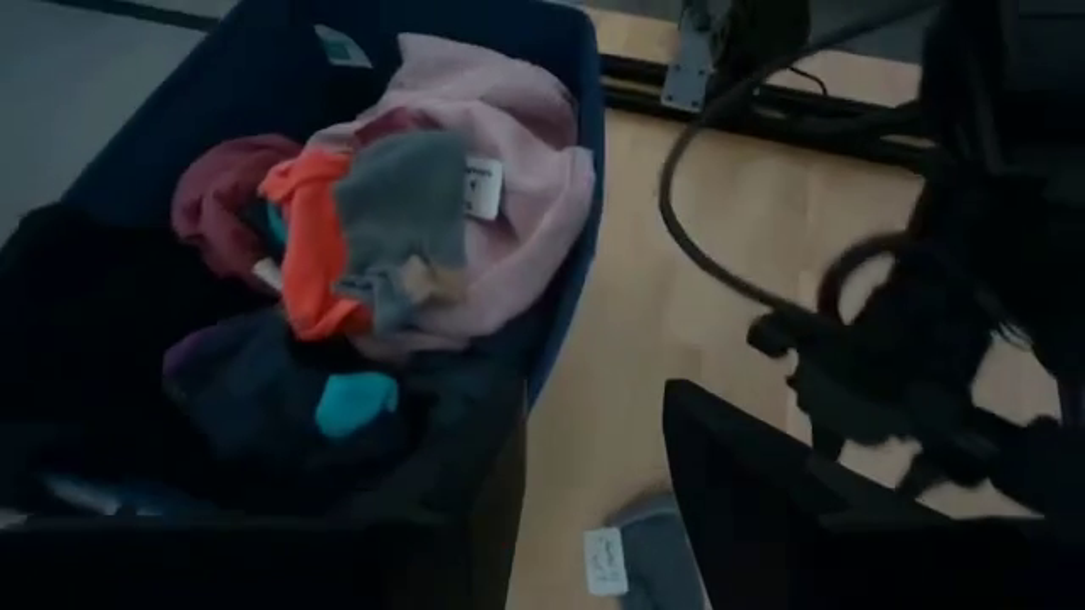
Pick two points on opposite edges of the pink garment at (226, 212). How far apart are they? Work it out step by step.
Actual size ≈ 9.3 cm
Endpoints: (212, 270), (246, 138)
Size in pixels = sqrt((246 - 212)^2 + (270 - 138)^2) = 136 px
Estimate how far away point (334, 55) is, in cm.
46.8
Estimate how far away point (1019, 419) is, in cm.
50.9
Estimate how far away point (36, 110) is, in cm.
154.9
